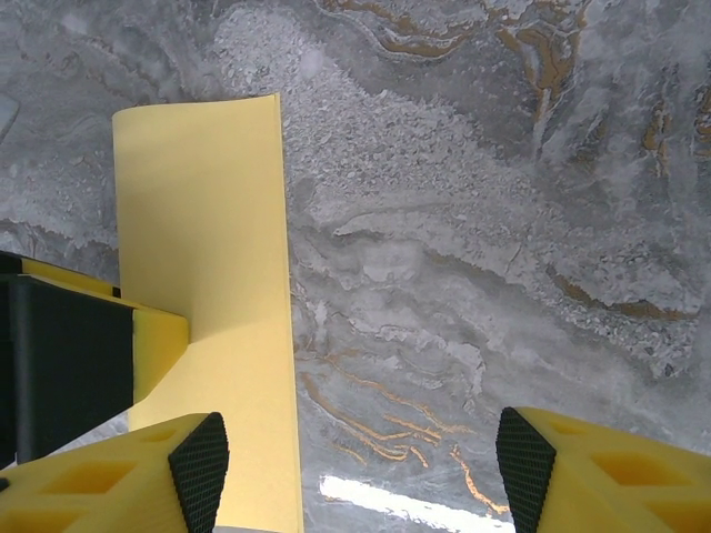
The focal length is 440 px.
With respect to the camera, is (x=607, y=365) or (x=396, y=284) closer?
(x=607, y=365)

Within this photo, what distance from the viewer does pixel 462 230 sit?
0.150 m

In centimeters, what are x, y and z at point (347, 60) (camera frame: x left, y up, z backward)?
(0.4, 8.4, -17.5)

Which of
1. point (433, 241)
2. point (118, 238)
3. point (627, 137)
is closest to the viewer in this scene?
point (627, 137)

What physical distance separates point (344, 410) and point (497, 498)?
0.203 ft

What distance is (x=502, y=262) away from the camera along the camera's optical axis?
0.471 feet

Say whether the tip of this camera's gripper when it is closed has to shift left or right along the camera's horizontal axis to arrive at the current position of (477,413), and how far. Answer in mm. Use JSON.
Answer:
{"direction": "right", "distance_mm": 40}

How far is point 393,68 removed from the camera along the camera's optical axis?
16.5cm

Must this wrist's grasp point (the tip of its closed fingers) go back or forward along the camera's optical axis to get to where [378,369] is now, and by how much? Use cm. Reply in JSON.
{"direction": "forward", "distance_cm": 7.1}

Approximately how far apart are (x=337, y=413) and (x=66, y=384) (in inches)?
3.76

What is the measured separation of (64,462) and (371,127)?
142mm

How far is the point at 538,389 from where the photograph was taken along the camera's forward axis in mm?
137

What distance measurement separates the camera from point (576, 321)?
132mm

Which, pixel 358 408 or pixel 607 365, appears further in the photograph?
pixel 358 408

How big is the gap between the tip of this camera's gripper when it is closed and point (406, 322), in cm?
7.0

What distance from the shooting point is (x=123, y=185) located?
0.797 feet

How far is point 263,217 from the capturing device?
194 mm

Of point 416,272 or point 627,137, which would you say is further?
point 416,272

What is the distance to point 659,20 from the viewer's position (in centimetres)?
12.4

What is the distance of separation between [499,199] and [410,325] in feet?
0.178

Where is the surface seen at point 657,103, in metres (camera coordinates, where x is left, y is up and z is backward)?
(-0.087, 0.047, -0.124)

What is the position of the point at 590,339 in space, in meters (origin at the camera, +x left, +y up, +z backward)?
(-0.071, -0.022, -0.130)

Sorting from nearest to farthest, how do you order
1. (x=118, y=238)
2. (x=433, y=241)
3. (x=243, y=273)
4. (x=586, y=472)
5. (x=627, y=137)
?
(x=586, y=472)
(x=627, y=137)
(x=433, y=241)
(x=243, y=273)
(x=118, y=238)

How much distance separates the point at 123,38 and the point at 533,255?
0.259 metres

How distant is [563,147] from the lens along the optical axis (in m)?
0.135

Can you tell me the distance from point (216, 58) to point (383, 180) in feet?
0.381

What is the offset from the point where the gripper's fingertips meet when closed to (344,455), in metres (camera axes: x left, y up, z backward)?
(0.006, -0.039, -0.077)
